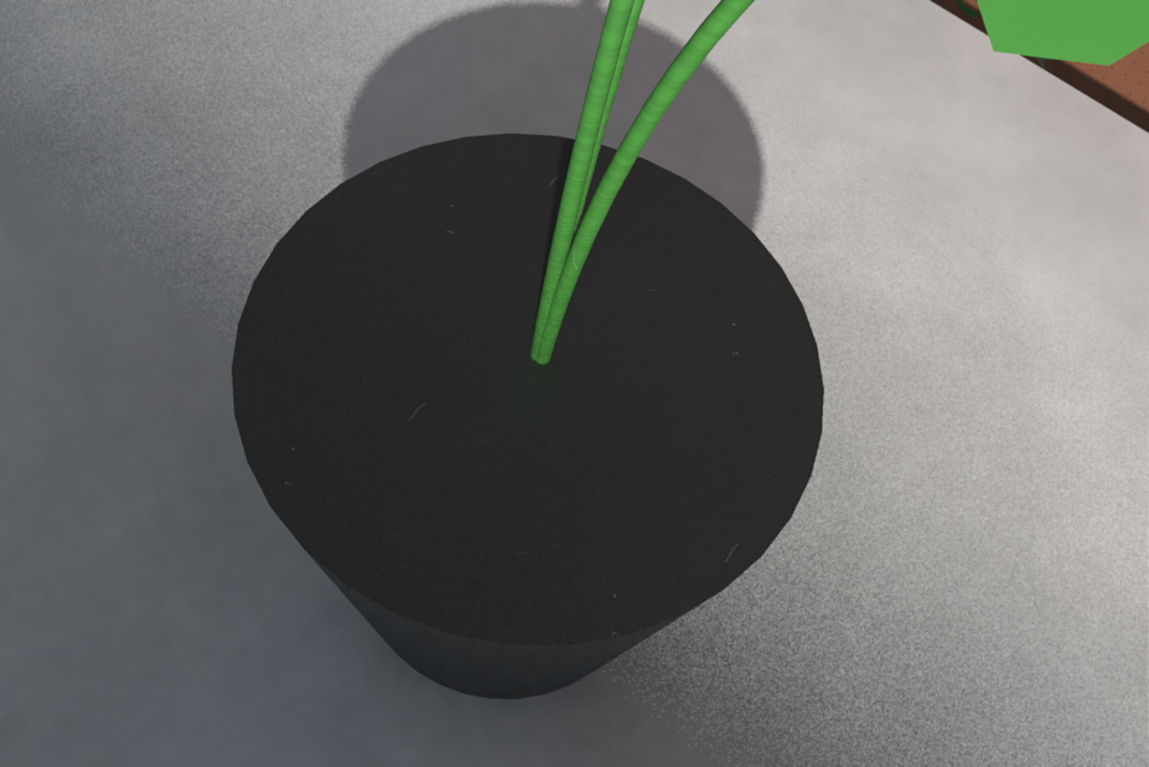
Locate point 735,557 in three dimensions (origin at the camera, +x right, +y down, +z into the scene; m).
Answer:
(0.036, 0.039, 0.253)

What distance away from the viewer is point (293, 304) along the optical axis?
0.896 feet

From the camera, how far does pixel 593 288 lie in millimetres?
285

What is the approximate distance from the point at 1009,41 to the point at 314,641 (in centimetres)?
29.1

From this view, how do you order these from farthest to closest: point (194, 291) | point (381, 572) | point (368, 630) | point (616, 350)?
1. point (194, 291)
2. point (368, 630)
3. point (616, 350)
4. point (381, 572)

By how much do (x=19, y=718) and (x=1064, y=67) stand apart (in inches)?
25.64

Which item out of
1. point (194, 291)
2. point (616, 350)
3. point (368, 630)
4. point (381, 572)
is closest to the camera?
point (381, 572)

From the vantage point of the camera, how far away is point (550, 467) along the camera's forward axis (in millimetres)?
259

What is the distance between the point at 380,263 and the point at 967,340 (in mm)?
267

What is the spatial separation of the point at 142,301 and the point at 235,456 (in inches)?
2.98

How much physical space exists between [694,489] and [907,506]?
178mm

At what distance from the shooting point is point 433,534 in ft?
0.812

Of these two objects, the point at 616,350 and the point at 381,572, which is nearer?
the point at 381,572

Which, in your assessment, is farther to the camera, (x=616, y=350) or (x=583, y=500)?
(x=616, y=350)

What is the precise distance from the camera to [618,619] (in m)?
0.242

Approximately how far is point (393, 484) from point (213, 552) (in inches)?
5.85

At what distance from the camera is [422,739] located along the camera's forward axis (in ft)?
1.150

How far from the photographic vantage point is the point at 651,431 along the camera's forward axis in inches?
10.49

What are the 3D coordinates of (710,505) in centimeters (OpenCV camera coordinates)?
(3.1, 2.8, 25.8)

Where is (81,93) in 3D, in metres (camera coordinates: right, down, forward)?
(-0.205, -0.120, 0.465)

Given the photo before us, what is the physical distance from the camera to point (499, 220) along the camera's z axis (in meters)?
0.293

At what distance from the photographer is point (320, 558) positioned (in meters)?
0.242
